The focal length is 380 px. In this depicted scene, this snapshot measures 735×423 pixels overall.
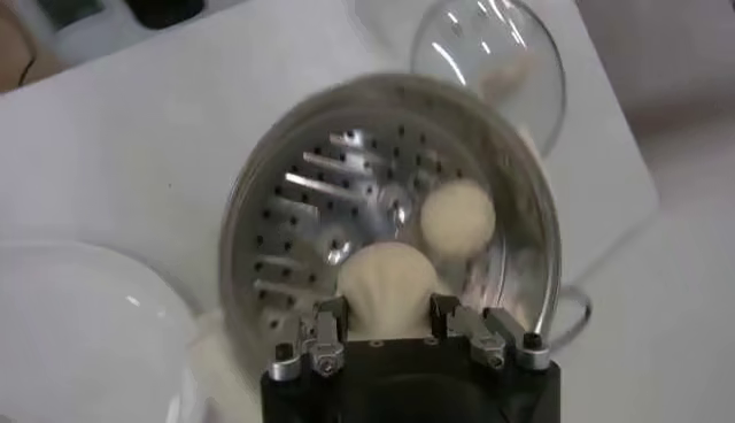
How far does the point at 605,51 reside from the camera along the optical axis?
0.893 m

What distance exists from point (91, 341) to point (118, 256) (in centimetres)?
9.8

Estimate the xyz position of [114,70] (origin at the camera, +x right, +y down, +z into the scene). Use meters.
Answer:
(-0.290, -0.167, 0.423)

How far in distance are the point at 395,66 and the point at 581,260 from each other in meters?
0.451

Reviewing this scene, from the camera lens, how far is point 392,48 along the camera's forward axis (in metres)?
0.537

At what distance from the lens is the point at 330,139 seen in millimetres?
351

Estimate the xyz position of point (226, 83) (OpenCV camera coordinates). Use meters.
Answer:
(-0.177, -0.166, 0.462)

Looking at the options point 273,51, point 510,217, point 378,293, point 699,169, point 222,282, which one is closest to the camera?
point 378,293

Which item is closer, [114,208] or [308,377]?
[308,377]

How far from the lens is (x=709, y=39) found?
30.22 inches

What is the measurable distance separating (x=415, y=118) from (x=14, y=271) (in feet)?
1.443

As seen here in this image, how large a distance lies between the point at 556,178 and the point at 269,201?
50.0cm

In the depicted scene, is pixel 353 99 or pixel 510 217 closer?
pixel 353 99

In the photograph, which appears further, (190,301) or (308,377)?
(190,301)

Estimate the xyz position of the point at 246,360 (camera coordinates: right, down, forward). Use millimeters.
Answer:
(-93, 106, 283)

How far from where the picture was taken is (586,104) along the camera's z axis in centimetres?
65.4

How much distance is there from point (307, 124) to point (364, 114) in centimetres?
6.1

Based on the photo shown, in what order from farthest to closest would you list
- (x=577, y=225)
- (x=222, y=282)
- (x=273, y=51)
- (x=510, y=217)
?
(x=577, y=225) > (x=273, y=51) > (x=510, y=217) > (x=222, y=282)

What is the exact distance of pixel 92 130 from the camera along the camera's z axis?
1.363ft

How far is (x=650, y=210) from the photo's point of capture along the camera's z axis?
71.0 centimetres

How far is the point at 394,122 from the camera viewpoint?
1.224 feet

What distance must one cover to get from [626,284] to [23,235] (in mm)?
778

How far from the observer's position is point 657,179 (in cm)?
82.1
